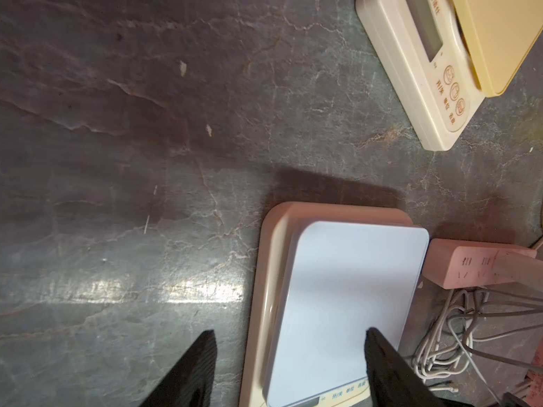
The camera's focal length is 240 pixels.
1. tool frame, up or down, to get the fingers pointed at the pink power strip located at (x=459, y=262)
Down
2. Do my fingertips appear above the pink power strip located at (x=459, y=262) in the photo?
No
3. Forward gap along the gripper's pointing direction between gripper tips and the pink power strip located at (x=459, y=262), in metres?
0.13m
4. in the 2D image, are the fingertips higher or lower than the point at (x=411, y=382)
Higher
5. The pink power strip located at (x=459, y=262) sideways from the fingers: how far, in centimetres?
Right: 17cm
